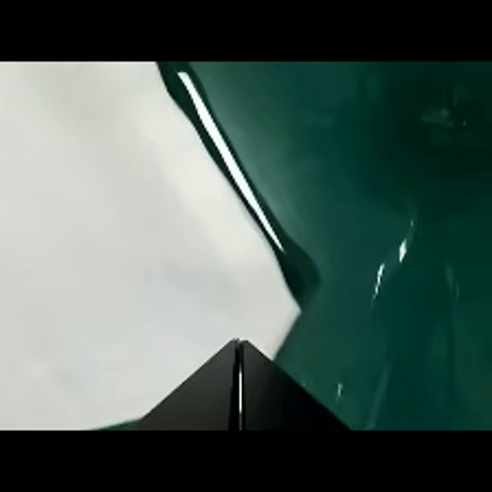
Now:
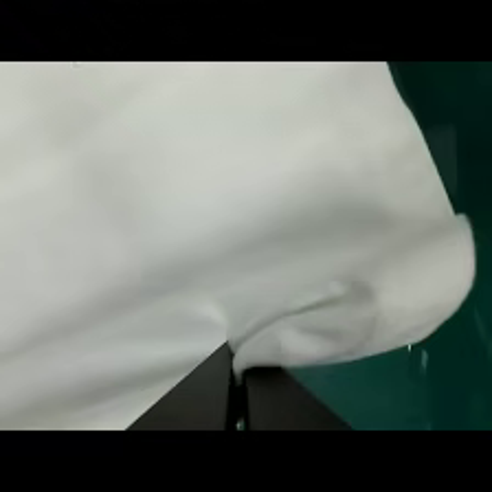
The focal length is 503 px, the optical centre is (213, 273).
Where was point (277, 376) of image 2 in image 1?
on the gripper
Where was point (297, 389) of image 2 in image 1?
on the gripper
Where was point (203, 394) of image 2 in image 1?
on the gripper
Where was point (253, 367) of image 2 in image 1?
on the gripper
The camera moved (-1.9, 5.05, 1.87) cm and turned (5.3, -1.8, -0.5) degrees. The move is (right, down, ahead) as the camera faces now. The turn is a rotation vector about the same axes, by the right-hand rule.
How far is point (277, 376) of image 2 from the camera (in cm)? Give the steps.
Match in image 1: it moves with the camera, so can't triangulate
Depth by eye ≈ 15.7 cm
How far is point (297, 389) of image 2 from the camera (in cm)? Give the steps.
Match in image 1: it moves with the camera, so can't triangulate
Depth by eye ≈ 14.8 cm
